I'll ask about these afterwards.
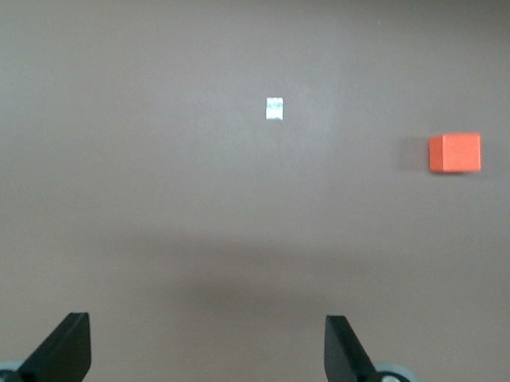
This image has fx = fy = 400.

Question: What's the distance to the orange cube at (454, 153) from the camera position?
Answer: 0.550 metres

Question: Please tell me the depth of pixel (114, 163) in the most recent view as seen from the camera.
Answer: 0.602 metres

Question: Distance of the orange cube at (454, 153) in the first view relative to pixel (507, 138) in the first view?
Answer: 0.103 metres

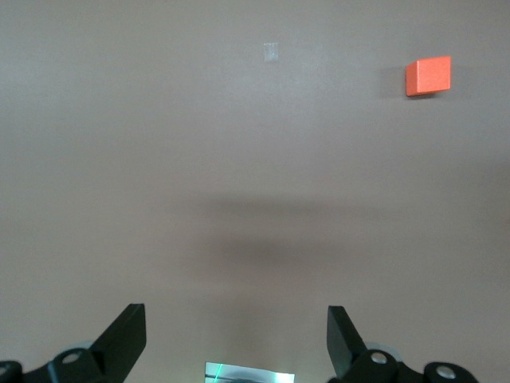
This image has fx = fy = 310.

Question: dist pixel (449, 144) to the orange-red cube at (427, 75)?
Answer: 0.131 metres

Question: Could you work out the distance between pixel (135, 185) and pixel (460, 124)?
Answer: 0.602 metres

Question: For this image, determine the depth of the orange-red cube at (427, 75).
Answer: 0.477 metres

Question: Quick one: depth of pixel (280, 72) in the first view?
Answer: 0.586 metres

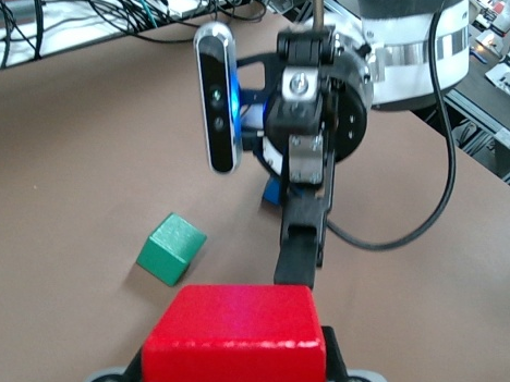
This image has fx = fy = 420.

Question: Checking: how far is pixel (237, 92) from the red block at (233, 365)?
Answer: 0.252 metres

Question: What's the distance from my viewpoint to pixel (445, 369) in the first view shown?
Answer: 0.614 metres

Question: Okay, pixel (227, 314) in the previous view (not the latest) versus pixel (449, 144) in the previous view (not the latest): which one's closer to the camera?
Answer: pixel (449, 144) in the previous view (not the latest)

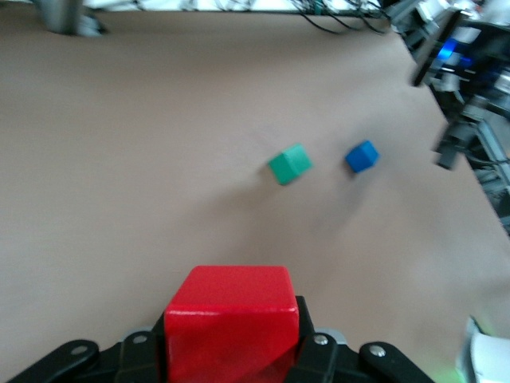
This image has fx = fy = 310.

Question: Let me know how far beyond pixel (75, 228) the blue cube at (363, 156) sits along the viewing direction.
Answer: 0.351 metres

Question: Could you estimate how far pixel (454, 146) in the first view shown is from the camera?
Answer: 0.549 metres

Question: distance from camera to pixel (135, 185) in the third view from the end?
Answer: 0.608 metres

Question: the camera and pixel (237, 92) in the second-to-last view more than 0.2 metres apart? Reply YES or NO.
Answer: YES

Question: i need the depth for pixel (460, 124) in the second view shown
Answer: 0.524 metres

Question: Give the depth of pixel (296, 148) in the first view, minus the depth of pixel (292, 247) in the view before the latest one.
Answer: 0.228 metres

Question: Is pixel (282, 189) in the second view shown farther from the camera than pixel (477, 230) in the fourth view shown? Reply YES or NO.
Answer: NO

